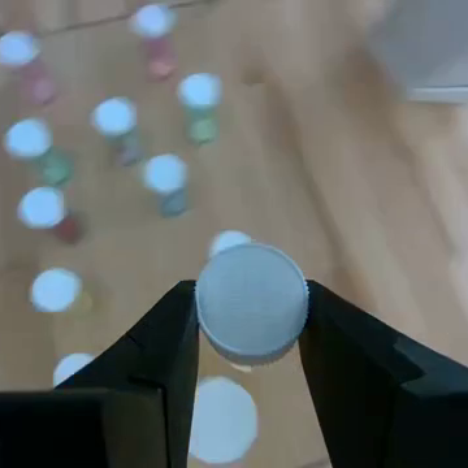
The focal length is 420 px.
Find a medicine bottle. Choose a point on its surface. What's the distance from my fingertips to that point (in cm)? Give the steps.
Where the fingertips would meet: at (257, 302), depth ≈ 10.9 cm
Medicine bottle: at (251, 302), depth ≈ 9.6 cm
Ahead = object depth − fingertip depth = 9.6 − 10.9 = -1.3 cm
Right of the fingertips ≈ -0.3 cm
Down from the fingertips ≈ -0.2 cm
Total distance = √(ahead² + right² + down²) = √((-1.3)² + (-0.3)² + (-0.2)²) = 1.3 cm
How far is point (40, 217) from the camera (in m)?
0.27
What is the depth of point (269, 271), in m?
0.10
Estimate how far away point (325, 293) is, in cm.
9.9
